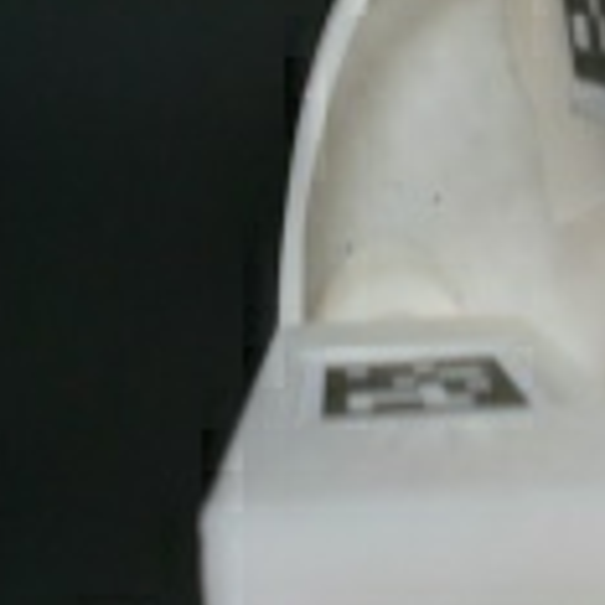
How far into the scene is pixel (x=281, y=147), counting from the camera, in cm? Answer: It's 16.2 cm away.
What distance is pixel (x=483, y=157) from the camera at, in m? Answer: Approximately 0.157 m.
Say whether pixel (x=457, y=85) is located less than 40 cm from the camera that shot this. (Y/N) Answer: Y
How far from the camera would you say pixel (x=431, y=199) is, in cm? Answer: That's 15.8 cm.
